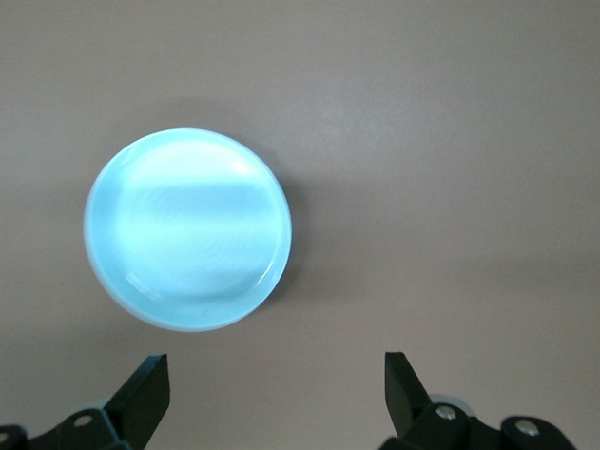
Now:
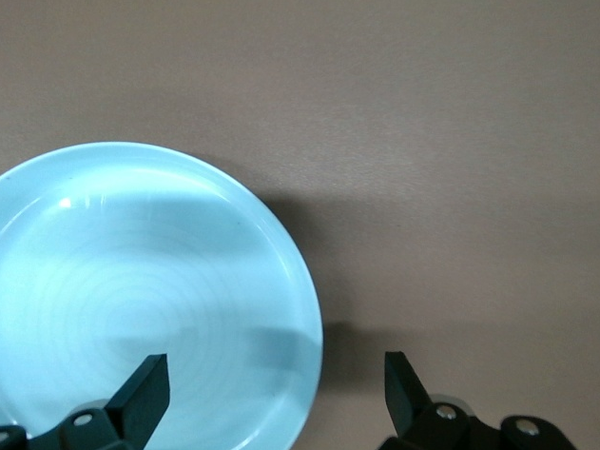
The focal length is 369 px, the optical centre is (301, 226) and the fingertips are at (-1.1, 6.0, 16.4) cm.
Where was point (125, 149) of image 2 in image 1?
[190, 134]
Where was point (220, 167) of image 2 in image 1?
[249, 148]
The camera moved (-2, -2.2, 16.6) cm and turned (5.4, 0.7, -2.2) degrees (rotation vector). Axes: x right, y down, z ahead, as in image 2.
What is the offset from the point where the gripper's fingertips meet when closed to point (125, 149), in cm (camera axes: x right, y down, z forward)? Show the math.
Match in image 1: (190, 134)
Lens distortion: small
Without the rotation = (190, 134) rotated by (-5.4, -0.7, 2.2) degrees = (190, 166)
Shift in x = 190 - 125 = 65 px
Pixels from centre = 190 - 301 = -111 px
Depth = (focal length * move right - pixels from centre * move ahead) / shift = (369 * (-2) - (-111) * 16.6) / 65 = (-738 - (-1842.6)) / 65 = 1104.6 / 65 = 17.0 cm
Right of the camera = (x - centre x) * depth / focal length = (125 - 301) * 17.0 / 369 = -8.1 cm
Down from the camera = (y - centre y) * depth / focal length = (149 - 226) * 17.0 / 369 = -3.5 cm
Offset = (right, down, depth) - fingertips = (-8.1, -3.5, 17.0) - (-1.1, 6.0, 16.4) = (-7.0, -9.5, 0.6) cm
Would closing now pinch that exact spot? no
